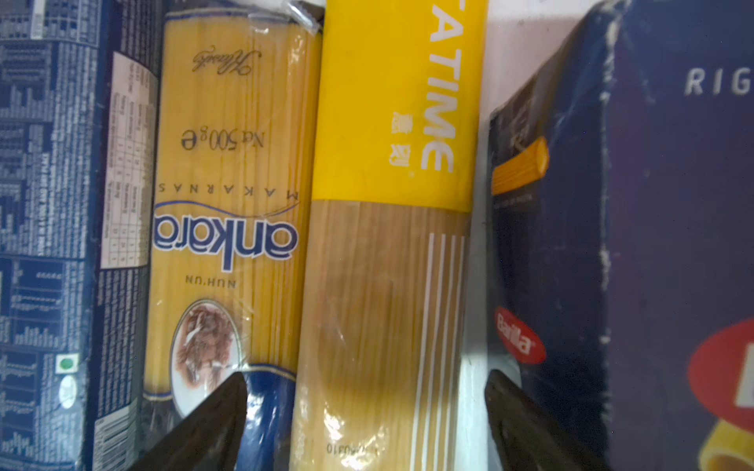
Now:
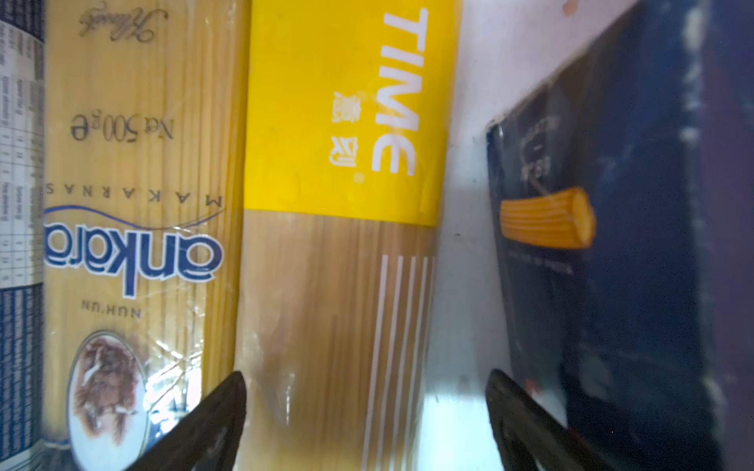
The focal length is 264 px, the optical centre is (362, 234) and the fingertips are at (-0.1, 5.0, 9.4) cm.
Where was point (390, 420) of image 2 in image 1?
[437, 369]
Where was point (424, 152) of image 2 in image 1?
[460, 154]
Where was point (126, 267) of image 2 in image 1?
[225, 247]
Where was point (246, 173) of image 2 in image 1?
[315, 173]
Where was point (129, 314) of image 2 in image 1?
[226, 285]
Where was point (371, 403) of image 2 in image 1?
[423, 354]
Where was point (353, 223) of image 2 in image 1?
[406, 209]
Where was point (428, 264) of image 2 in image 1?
[464, 242]
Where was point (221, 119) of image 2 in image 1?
[297, 132]
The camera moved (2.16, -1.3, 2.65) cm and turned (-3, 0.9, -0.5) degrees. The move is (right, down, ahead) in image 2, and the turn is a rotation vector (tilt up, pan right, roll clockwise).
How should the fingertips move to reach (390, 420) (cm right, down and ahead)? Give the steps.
Match in image 1: (437, 369)
Lens distortion: small
Without the rotation = (437, 369) rotated by (3, -0.9, 0.5) degrees = (430, 352)
Disparity in y = 352 − 420 = -68 px
Pixels from centre = 352 − 234 = 118 px
Depth = (focal length × move down − pixels from centre × move ahead) / disparity = (264 × (-1.3) − 118 × 2.65) / (-68) = (-343.2 − 312.7) / (-68) = -655.9 / (-68) = 9.6 cm
Right of the camera ≈ 1.1 cm
Down from the camera ≈ 6.4 cm
Offset = (right, down, depth) − fingertips = (1.1, 6.4, 9.6) − (-0.1, 5.0, 9.4) = (1.2, 1.4, 0.2) cm
Would closing now pinch that exact spot? maybe
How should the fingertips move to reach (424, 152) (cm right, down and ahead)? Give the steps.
Match in image 1: (460, 154)
Lens distortion: small
Without the rotation = (460, 154) rotated by (3, -0.9, 0.5) degrees = (458, 140)
Disparity in x = 458 − 424 = 34 px
Pixels from centre = 458 − 362 = 96 px
Depth = (focal length × move right − pixels from centre × move ahead) / disparity = (264 × 2.16 − 96 × 2.65) / 34 = (570.24 − 254.4) / 34 = 315.84 / 34 = 9.3 cm
Right of the camera ≈ 2.2 cm
Down from the camera ≈ -2.7 cm
Offset = (right, down, depth) − fingertips = (2.2, -2.7, 9.3) − (-0.1, 5.0, 9.4) = (2.3, -7.7, -0.1) cm
Would closing now pinch that exact spot? no
